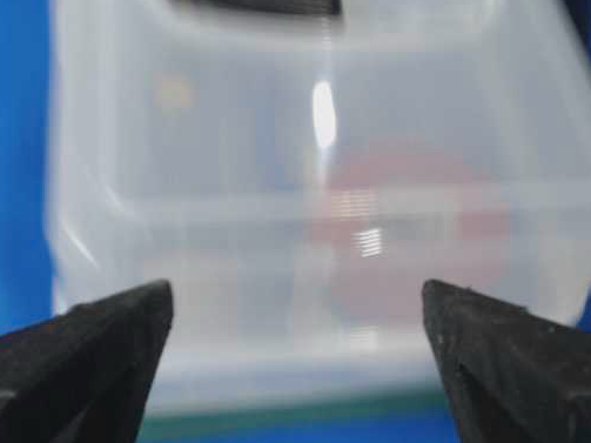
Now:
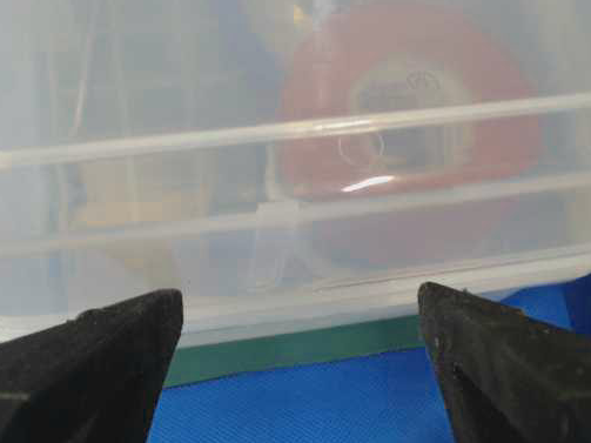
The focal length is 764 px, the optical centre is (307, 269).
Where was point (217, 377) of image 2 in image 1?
[254, 434]
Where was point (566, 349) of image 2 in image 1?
on the gripper
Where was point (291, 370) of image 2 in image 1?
[319, 430]
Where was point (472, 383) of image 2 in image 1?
on the gripper
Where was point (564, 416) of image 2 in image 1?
on the gripper
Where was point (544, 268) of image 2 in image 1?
hidden
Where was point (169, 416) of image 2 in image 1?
out of view
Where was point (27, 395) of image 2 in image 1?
on the gripper
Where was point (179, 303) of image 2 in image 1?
on the gripper
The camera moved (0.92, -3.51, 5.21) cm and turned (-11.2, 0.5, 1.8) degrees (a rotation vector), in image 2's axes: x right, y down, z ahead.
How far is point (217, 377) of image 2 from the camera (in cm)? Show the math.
Same point in image 1: (254, 434)
Lens distortion: small
Corrected for the turn = (254, 434) rotated by (11.2, -0.5, -1.8) degrees = (251, 284)
Disparity in y = 284 - 377 = -93 px
Pixels from centre = 284 - 269 = 15 px
Depth = (focal length * move down - pixels from centre * move ahead) / disparity = (764 * (-3.51) - 15 * 5.21) / (-93) = (-2681.64 - 78.15) / (-93) = -2759.79 / (-93) = 29.7 cm
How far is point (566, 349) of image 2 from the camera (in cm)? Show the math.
Same point in image 1: it moves with the camera, so can't triangulate
Estimated depth ≈ 10.6 cm
